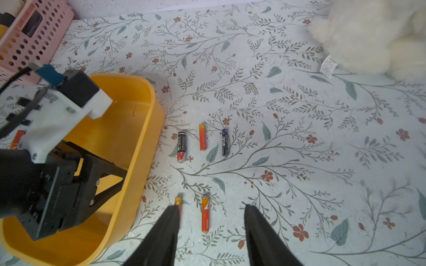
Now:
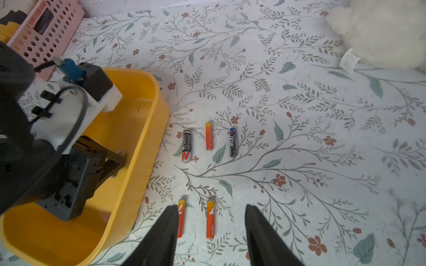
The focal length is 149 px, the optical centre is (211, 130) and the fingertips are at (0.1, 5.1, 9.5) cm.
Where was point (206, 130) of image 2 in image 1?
[200, 131]
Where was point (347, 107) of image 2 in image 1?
[326, 108]
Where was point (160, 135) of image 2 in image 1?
[157, 137]
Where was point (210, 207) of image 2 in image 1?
[205, 203]
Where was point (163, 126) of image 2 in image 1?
[159, 129]
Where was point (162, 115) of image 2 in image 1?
[158, 117]
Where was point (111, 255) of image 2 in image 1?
[110, 253]
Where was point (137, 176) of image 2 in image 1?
[136, 177]
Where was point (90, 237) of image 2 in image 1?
[90, 238]
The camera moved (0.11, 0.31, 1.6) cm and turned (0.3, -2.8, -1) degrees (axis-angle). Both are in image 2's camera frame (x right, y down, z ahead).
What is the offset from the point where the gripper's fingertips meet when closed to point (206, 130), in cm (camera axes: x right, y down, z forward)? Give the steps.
Match in image 1: (200, 131)
Lens distortion: small
Without the rotation = (200, 131) rotated by (-0.3, 2.8, 1) degrees = (207, 132)
Parallax in y = 132 - 130 = 2 px, too small to triangulate
Depth by eye ≈ 24.3 cm
Right of the camera = (x - centre x) · depth / focal length = (206 - 211) · 24.3 / 149 = -0.8 cm
Down from the camera = (y - centre y) · depth / focal length = (130 - 130) · 24.3 / 149 = 0.0 cm
Offset = (right, down, depth) - fingertips = (-0.8, 0.0, 24.3) - (0.1, 5.1, 9.5) = (-0.9, -5.1, 14.8) cm
Between the fingers? no
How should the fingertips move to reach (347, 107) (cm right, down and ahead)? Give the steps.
Match in image 1: (326, 108)
Lens distortion: small
Without the rotation = (326, 108) rotated by (-0.3, 2.8, 1) degrees = (338, 110)
Parallax in x = 338 - 347 = -9 px, too small to triangulate
Depth by eye ≈ 22.5 cm
Right of the camera ≈ 20.7 cm
Down from the camera ≈ -3.2 cm
Offset = (right, down, depth) - fingertips = (20.7, -3.2, 22.5) - (0.1, 5.1, 9.5) = (20.6, -8.3, 13.0) cm
Between the fingers? no
